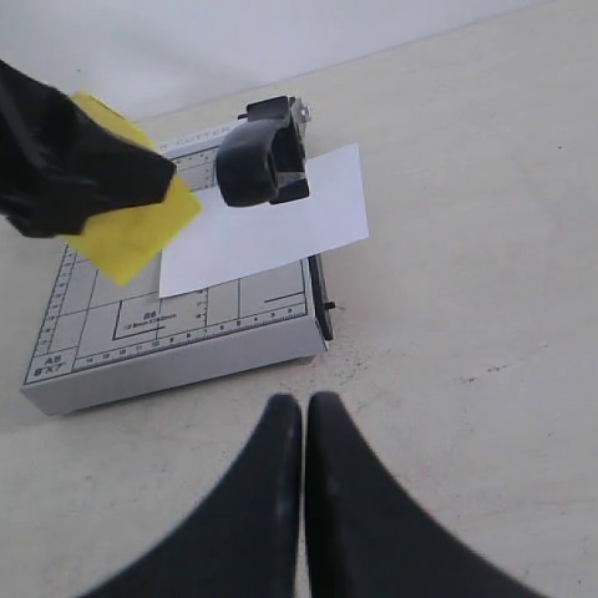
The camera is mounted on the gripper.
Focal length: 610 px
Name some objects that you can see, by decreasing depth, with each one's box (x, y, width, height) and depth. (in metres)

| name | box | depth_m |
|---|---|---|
| white paper sheet | [159, 145, 210, 153] | 0.396 |
| gray box | [21, 123, 305, 292] | 0.362 |

